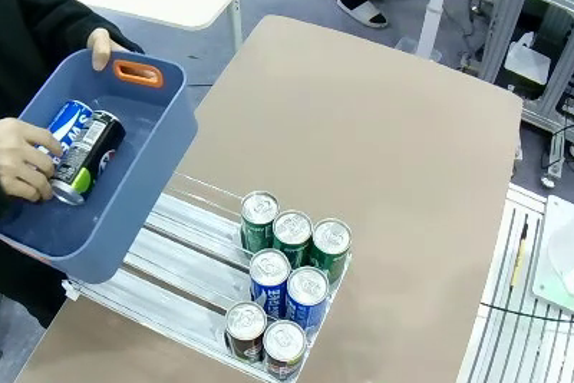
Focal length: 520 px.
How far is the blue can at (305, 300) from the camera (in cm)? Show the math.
True size ~ 4.7 cm
Edge pixels: (288, 300), (327, 301)
Apparent size = sqrt((327 - 288)**2 + (301 - 300)**2) = 39 px
Depth = focal length * true size / apparent size = 520 * 4.7 / 39 = 62.7 cm
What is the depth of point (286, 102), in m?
0.95
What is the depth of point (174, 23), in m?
1.12
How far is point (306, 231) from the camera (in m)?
0.66
